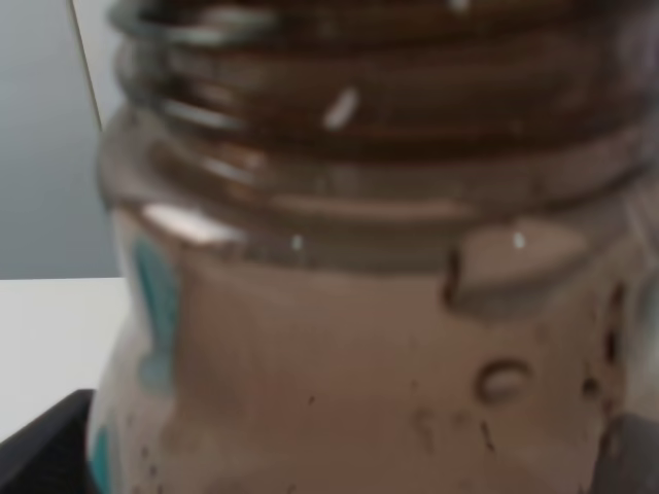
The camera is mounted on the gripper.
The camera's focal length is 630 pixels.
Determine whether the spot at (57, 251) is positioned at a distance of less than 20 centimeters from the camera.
No.
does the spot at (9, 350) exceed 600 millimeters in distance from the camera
No.
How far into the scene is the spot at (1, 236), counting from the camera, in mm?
499 millimeters.
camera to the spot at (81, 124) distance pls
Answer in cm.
45.0 centimeters.
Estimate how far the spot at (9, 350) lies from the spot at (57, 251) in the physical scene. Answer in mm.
221 millimeters.
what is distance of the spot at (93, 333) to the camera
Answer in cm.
31.5 centimeters.
